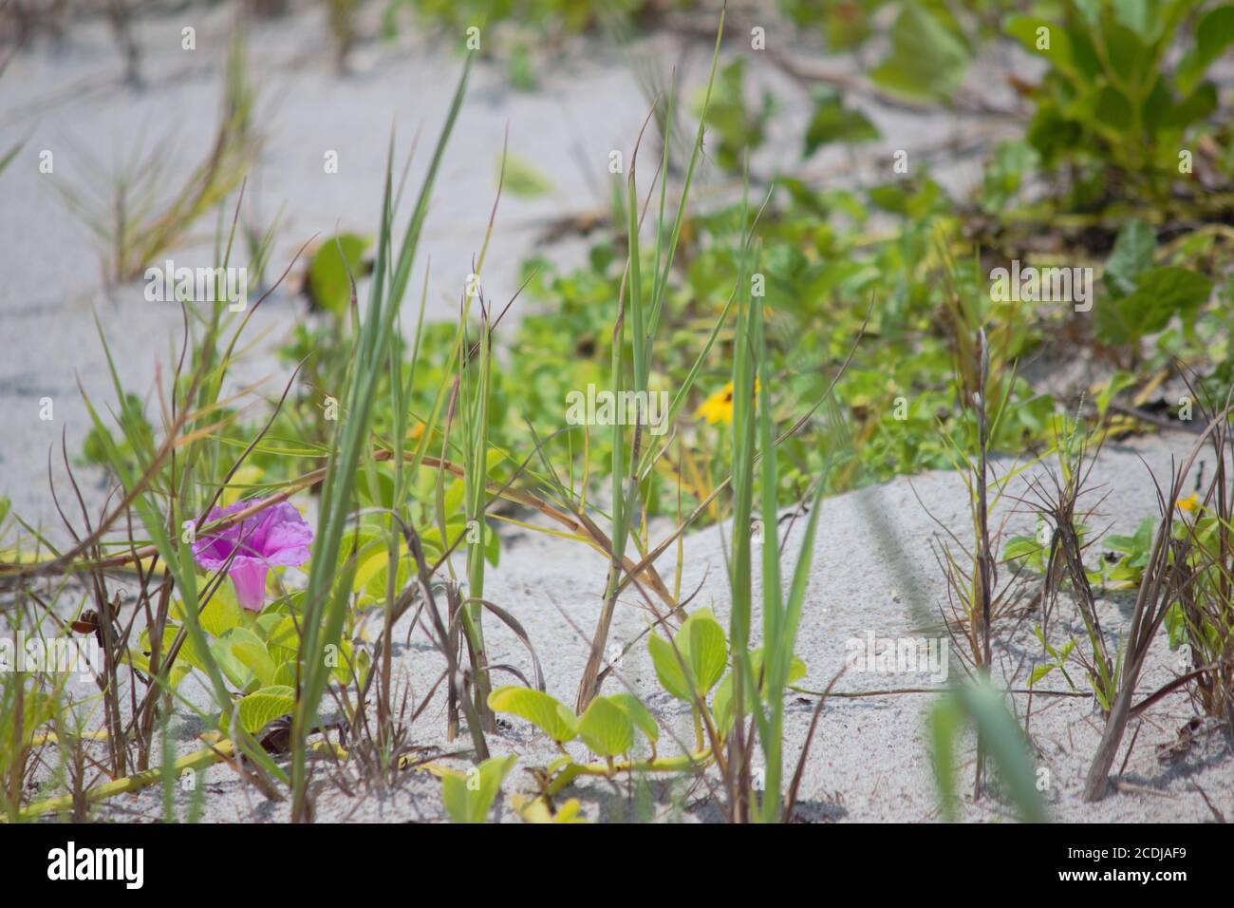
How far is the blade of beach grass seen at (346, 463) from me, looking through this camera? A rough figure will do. 78 cm
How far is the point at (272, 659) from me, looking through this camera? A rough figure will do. 94 cm
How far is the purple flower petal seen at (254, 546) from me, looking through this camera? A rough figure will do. 98 cm
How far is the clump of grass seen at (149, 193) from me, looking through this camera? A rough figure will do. 169 cm
